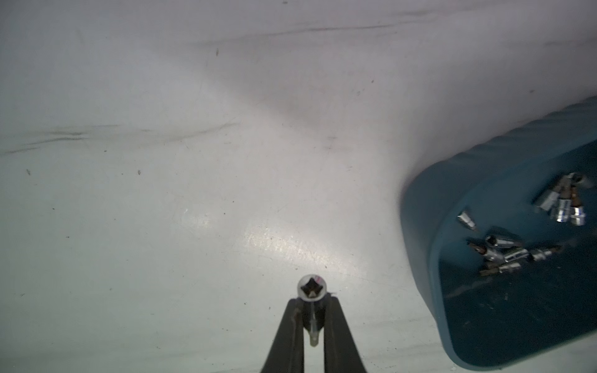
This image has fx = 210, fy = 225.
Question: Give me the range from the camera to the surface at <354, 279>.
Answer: Roughly 20.4 centimeters.

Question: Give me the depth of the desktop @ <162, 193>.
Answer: 15.9 centimeters, roughly.

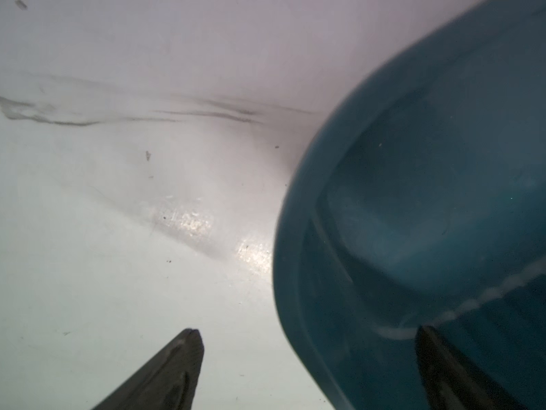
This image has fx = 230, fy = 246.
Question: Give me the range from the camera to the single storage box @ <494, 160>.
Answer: Roughly 10.9 centimeters.

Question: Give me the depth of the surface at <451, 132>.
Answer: 10.3 centimeters, roughly.

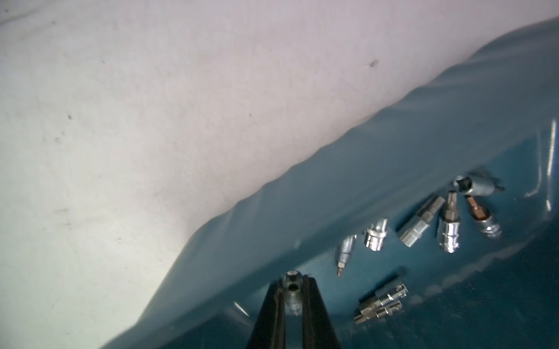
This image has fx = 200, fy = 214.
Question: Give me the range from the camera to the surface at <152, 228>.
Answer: Roughly 10.8 centimeters.

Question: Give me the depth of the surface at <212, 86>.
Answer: 8.3 centimeters, roughly.

